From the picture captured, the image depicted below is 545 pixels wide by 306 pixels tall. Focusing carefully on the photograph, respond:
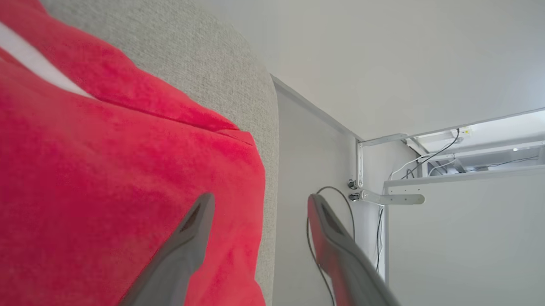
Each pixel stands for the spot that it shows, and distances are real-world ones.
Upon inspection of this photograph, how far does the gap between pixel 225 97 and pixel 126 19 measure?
0.101 m

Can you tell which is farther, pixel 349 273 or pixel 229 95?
pixel 229 95

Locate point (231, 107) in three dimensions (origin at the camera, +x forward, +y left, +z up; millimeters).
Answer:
(241, 42, 46)

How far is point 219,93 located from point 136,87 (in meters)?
0.084

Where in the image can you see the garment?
(68,178)

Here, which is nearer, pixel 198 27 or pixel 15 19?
pixel 15 19

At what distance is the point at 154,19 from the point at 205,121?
0.093 metres

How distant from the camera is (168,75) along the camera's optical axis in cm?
19.2

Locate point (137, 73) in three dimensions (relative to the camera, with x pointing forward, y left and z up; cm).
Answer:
(16.9, 9.9, 5.9)

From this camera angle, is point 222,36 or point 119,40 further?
point 222,36

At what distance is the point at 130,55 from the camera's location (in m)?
0.169

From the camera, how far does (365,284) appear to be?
6.5 cm

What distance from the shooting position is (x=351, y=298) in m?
0.063

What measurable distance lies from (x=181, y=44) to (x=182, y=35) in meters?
0.011

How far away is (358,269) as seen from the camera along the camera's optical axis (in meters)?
0.069

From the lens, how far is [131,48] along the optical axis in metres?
0.171

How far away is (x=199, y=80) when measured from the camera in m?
0.217

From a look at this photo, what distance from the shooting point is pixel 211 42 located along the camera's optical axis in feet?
0.784
